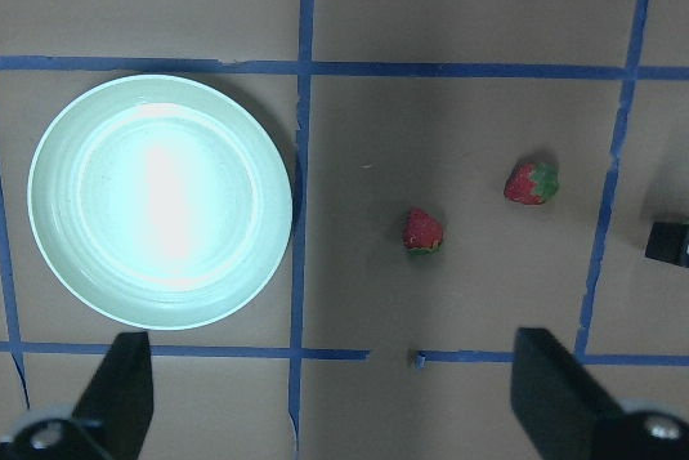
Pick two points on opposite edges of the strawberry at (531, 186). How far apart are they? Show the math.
Real size ≈ 3.0 cm
Edge pixels: (531, 162), (531, 204)
Size in pixels = 204 - 162 = 42 px
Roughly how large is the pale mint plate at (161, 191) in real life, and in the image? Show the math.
Real size ≈ 19.6 cm
Edge pixels: (65, 108), (252, 296)
Size in pixels = √((252 - 65)² + (296 - 108)²) = 265 px
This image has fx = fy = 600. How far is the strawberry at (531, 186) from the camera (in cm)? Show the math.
Depth = focal length · real size / size in pixels = 600 · 3.0 / 42 = 42.9 cm
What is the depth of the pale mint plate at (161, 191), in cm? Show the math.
Depth = focal length · real size / size in pixels = 600 · 19.6 / 265 = 44.4 cm
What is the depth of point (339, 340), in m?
0.506
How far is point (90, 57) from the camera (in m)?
0.441
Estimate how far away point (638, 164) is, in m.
0.460
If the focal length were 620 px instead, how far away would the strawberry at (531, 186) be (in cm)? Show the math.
Depth = focal length · real size / size in pixels = 620 · 3.0 / 42 = 44.3 cm
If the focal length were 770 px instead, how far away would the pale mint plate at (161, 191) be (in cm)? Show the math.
Depth = focal length · real size / size in pixels = 770 · 19.6 / 265 = 57.0 cm
